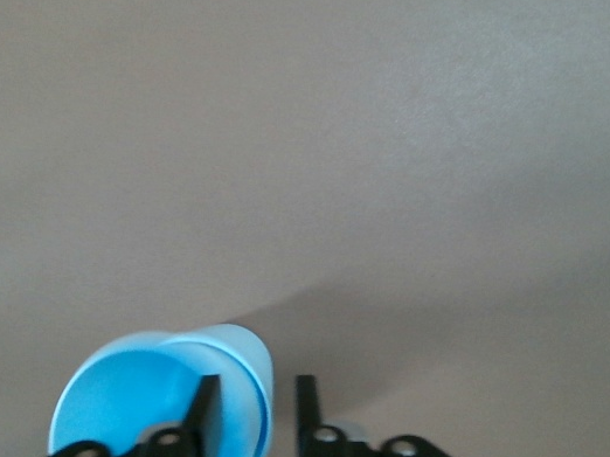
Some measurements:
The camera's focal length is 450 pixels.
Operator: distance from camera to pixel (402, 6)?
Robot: As far as I can tell, pixel (402, 6) is 28.2 cm from the camera.
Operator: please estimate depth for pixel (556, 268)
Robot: Looking through the camera, pixel (556, 268) is about 27.1 cm away.
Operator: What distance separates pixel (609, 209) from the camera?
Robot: As far as I can tell, pixel (609, 209) is 27.0 cm from the camera.
